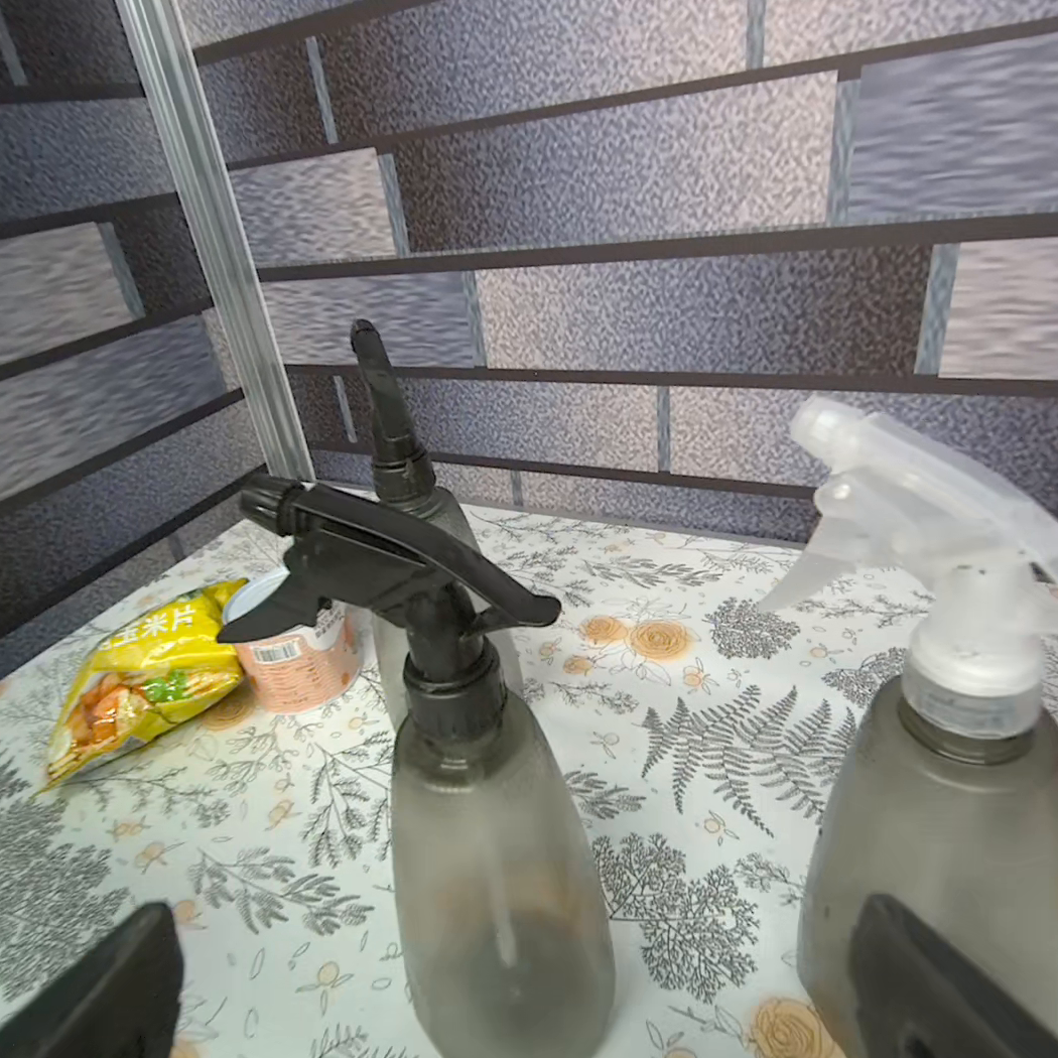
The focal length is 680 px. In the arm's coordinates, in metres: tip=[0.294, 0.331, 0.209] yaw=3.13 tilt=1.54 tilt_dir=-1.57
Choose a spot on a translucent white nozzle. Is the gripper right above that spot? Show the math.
Translucent white nozzle: at (967, 527)
Going straight down, the gripper lands: below the picture
Error right in the picture ≈ 0.111 m
Error up in the picture ≈ 0.089 m
Picture right, in the arm's axes = (cos(yaw), sin(yaw)) = (cos(3.13), sin(3.13)) = (-1.000, 0.012)
Picture up, in the arm's axes = (-sin(yaw), cos(yaw)) = (-0.012, -1.000)
Move = error right × picture right + error up × picture up = 0.111 × (-1.000, 0.012) + 0.089 × (-0.012, -1.000) = (-0.112, -0.088) m
New position = tip + move = (0.294, 0.331) + (-0.112, -0.088) = (0.182, 0.243) m
Length of the move = √((-0.112)² + (-0.088)²) = 0.142 m
Lined up (within 0.02 m)? 0.142 ≥ 0.02, so no
